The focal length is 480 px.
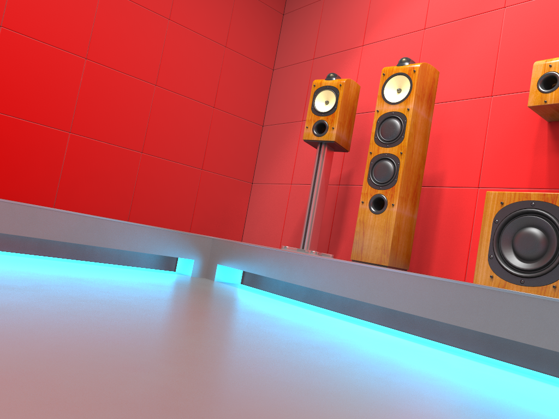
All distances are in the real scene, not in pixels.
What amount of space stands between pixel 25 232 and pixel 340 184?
1.93m

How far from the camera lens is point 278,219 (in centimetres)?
373

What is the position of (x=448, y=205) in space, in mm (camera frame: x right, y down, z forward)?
(927, -22, 2655)

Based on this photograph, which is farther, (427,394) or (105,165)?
(105,165)

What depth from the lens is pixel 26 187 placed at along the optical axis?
298cm

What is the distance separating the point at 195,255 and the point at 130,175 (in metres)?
0.93

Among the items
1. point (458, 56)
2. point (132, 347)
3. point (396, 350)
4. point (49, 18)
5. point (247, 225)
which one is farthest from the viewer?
point (247, 225)

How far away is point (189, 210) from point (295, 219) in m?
0.82

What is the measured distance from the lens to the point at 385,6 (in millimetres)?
3299

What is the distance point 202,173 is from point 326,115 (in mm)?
1368

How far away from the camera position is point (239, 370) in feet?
3.18

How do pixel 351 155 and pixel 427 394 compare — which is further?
pixel 351 155

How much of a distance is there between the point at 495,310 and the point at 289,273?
3.33 feet

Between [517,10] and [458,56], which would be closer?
[517,10]

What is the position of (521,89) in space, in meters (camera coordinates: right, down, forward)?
(1.23, -0.61, 2.47)

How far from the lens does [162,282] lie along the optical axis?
229cm

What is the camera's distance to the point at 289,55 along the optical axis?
4024 millimetres

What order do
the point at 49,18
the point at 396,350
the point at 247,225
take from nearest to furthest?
the point at 396,350, the point at 49,18, the point at 247,225

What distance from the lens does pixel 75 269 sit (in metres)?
2.19

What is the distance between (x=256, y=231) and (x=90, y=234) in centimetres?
165

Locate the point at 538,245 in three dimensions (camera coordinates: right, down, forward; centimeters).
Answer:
(90, 13, 168)

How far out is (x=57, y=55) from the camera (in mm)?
3056

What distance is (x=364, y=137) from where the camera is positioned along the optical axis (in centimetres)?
322
